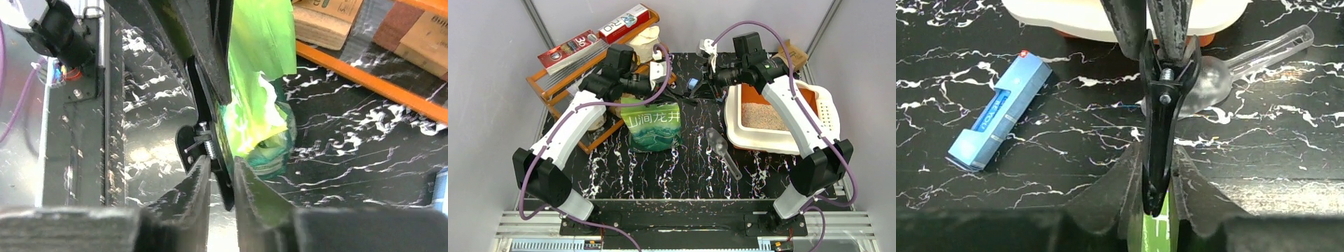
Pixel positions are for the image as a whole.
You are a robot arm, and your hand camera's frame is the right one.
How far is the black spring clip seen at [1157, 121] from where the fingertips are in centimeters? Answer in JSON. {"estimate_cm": 2.2}
